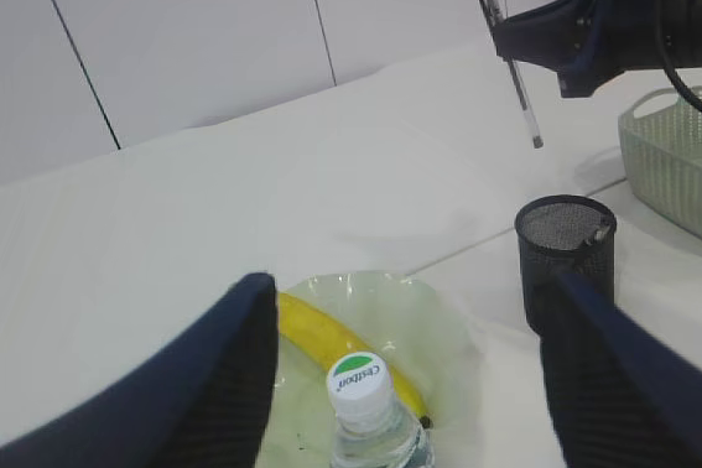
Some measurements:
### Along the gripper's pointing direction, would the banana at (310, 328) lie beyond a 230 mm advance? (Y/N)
Y.

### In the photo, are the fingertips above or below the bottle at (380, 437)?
Above.

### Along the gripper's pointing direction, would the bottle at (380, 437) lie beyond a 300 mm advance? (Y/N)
N.

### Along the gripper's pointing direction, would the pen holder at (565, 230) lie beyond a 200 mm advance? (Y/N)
Y.

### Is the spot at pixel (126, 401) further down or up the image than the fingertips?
Down.

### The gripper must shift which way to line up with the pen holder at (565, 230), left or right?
right

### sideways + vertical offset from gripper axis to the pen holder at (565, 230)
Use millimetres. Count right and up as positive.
(137, -173)

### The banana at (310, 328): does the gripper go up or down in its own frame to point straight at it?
down

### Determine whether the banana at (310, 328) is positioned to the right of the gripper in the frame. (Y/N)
N.

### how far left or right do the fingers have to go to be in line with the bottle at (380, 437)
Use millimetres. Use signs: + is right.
-12

